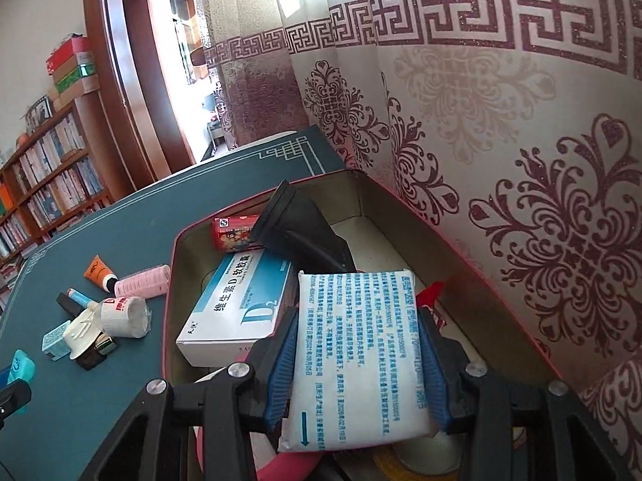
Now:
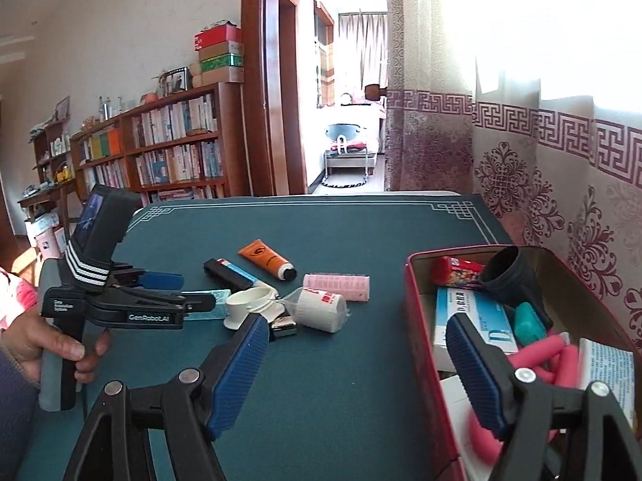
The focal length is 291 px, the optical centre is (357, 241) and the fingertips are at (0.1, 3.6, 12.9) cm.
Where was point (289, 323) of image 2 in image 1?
[106, 339]
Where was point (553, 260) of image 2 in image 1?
[366, 182]
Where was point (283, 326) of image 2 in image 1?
[104, 343]
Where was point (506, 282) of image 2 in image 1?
[264, 232]
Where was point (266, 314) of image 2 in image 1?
[87, 336]
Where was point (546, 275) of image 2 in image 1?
[374, 203]
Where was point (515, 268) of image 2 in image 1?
[269, 212]
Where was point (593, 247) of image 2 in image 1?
[405, 152]
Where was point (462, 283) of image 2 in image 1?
[242, 244]
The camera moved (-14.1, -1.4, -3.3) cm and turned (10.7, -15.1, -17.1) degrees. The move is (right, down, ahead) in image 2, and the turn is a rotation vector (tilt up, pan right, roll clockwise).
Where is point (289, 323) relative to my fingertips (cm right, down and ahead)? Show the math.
Match in image 1: (106, 339)
Lens distortion: too large to triangulate
Depth ≈ 26.4 cm
Right of the camera ≈ -6.5 cm
Down from the camera ≈ 7.8 cm
Offset = (right, down, depth) - fingertips = (-6.5, 7.8, 26.4) - (0.1, 3.6, 12.9) = (-6.6, 4.2, 13.5) cm
Between the fingers? no
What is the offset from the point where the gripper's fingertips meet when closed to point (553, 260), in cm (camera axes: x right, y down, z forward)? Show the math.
Match in image 1: (366, 182)
Lens distortion: too large to triangulate
Depth ≈ 27.1 cm
Right of the camera ≈ 22.1 cm
Down from the camera ≈ 2.2 cm
Offset = (right, down, depth) - fingertips = (22.1, 2.2, 27.1) - (0.1, 3.6, 12.9) = (22.0, -1.4, 14.2) cm
Between the fingers? no
